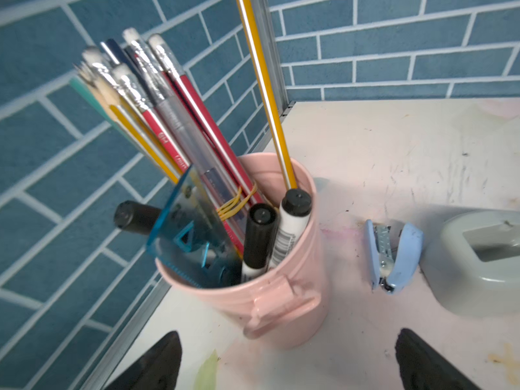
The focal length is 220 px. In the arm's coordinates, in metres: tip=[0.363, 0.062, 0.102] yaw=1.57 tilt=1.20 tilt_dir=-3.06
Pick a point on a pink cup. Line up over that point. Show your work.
Pink cup: at (290, 291)
Where the gripper would land: (314, 367)
Error right in the image ≈ 0.001 m
Error up in the image ≈ 0.017 m
Image right, in the arm's axes = (cos(yaw), sin(yaw)) = (cos(1.57), sin(1.57)) = (0.001, 1.000)
Image up, in the arm's axes = (-sin(yaw), cos(yaw)) = (-1.000, 0.001)
Move = error right × image right + error up × image up = 0.001 × (0.001, 1.000) + 0.017 × (-1.000, 0.001) = (-0.017, 0.001) m
Goal = tip + move = (0.363, 0.062) + (-0.017, 0.001) = (0.346, 0.063) m
Length of the move = √((-0.017)² + 0.001²) = 0.017 m
Lined up before moving (within 0.02 m)? 0.017 < 0.02, so yes
